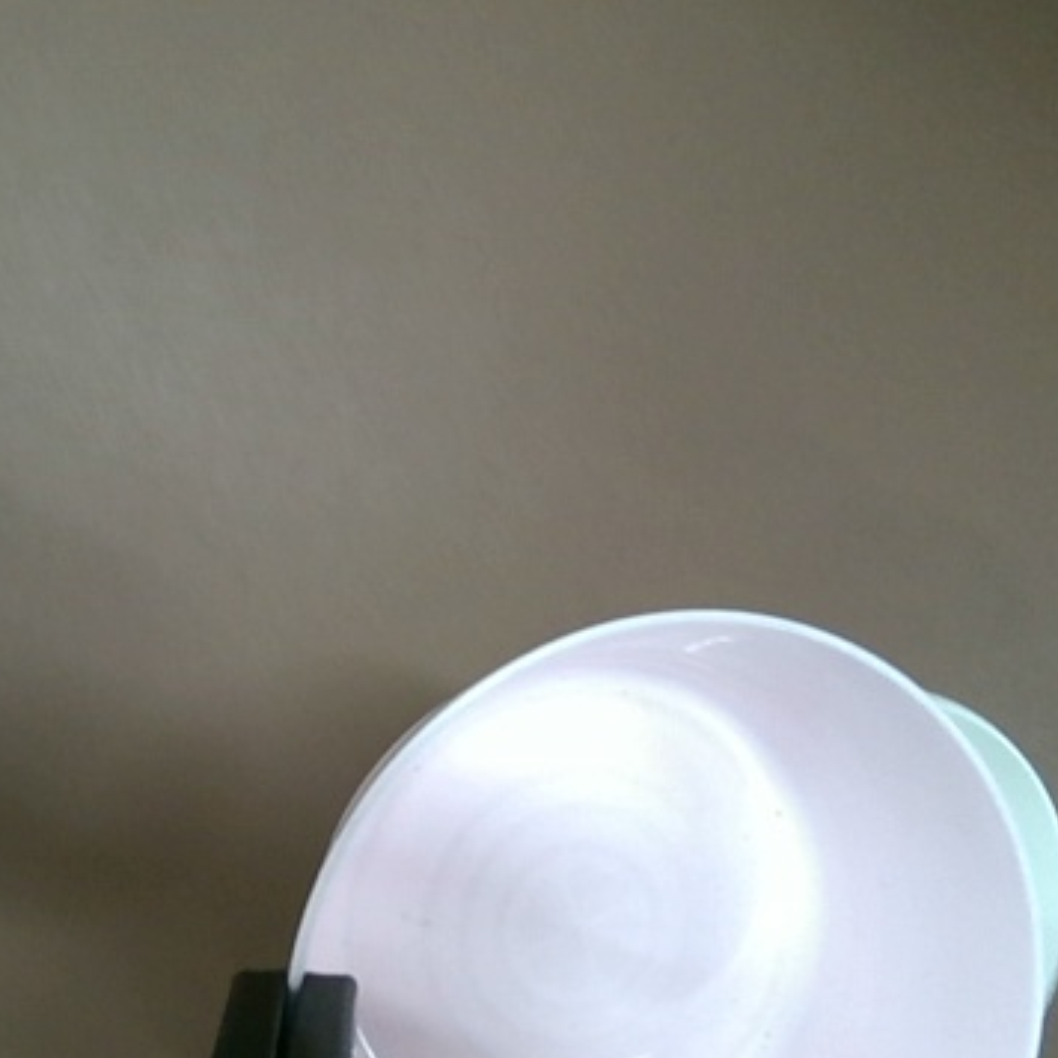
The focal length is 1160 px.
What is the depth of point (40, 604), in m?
0.30
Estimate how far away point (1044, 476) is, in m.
0.35
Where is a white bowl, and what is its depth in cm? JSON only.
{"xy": [682, 904], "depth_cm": 20.1}
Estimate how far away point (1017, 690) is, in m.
0.35
